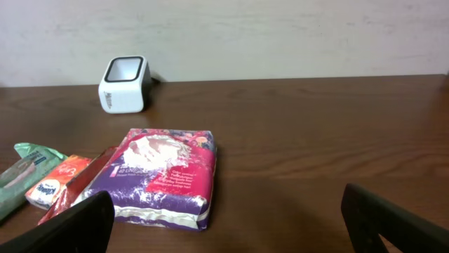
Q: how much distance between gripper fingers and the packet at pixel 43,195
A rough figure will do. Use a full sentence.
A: From the end effector fingertips to the packet at pixel 43,195 it is 27 cm.
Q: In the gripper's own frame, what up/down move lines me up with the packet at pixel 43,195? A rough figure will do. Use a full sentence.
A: The up/down offset of the packet at pixel 43,195 from the tool axis, in the end effector's frame, is 11 cm down.
